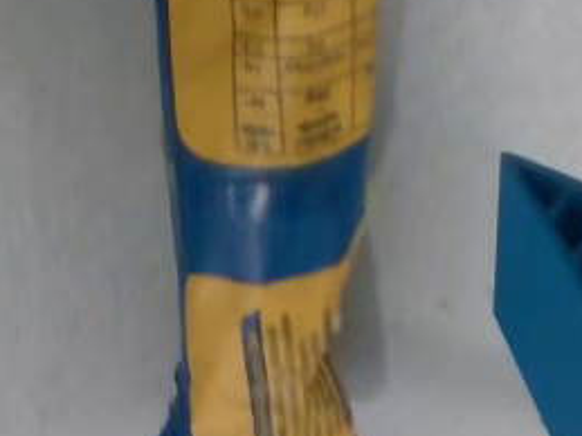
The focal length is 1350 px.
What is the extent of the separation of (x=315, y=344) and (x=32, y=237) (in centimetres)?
6.1

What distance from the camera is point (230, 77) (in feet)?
0.70

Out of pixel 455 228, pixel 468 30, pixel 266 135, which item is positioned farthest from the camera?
pixel 455 228

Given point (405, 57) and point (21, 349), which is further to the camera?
point (21, 349)

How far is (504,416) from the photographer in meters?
0.29

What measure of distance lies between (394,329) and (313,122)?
0.244 feet

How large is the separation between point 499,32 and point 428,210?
38 mm

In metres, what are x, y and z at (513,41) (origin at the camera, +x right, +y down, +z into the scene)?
(0.040, -0.032, 0.248)

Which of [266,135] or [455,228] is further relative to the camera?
[455,228]

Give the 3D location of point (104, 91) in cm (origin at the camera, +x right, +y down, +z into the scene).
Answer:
(-3.4, -2.3, 24.7)

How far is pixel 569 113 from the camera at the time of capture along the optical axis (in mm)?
256

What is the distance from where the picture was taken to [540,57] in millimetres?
250

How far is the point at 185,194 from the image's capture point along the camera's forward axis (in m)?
0.23

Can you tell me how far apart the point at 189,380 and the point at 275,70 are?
66 mm

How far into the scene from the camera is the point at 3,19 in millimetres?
239

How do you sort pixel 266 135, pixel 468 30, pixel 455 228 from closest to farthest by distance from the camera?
pixel 266 135 < pixel 468 30 < pixel 455 228

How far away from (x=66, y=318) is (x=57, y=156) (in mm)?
36

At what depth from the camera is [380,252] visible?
0.27 meters

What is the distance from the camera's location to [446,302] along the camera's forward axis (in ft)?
0.90

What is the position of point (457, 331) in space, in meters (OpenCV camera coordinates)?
(0.034, 0.023, 0.279)

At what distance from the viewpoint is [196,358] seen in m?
0.24

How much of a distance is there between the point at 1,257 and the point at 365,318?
0.242ft
